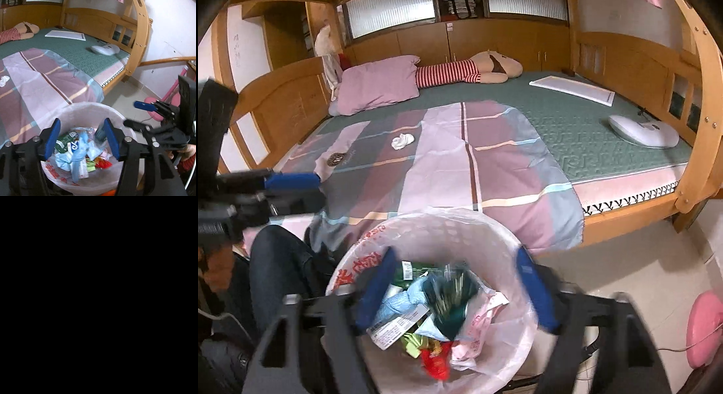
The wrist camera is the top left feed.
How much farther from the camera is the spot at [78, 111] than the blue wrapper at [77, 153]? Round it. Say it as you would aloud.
Seven centimetres.

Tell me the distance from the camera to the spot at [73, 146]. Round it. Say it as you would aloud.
Twenty-nine centimetres.

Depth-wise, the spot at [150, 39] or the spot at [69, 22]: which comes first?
The spot at [150, 39].

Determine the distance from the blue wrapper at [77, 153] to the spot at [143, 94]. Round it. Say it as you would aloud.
One hundred twenty-nine centimetres.

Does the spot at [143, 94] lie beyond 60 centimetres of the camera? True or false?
True.

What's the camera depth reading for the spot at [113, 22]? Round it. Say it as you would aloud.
Ninety-eight centimetres.

